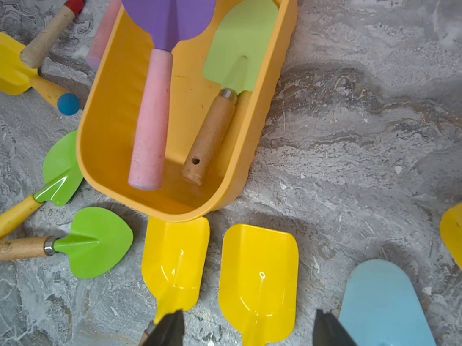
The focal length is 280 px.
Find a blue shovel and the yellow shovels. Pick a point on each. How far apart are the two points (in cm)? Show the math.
Blue shovel: pixel (387, 325), depth ≈ 20.8 cm
Yellow shovels: pixel (259, 280), depth ≈ 24.7 cm
Gap across the image ≈ 9.4 cm
Depth gap = 24.7 − 20.8 = 3.9 cm
Total distance = √(gap across the image² + depth gap²) = √(9.4² + 3.9²) = 10.2 cm
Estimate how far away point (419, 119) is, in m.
0.233
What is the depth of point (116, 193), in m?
0.239
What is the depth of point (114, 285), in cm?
30.3
